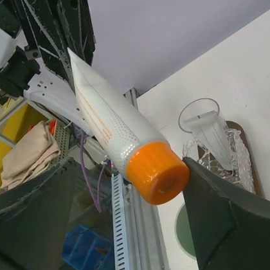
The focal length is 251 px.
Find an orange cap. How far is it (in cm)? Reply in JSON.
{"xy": [156, 171], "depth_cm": 11.8}
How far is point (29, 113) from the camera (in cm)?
272.6
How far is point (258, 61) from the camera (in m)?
0.623
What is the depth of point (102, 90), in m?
0.174
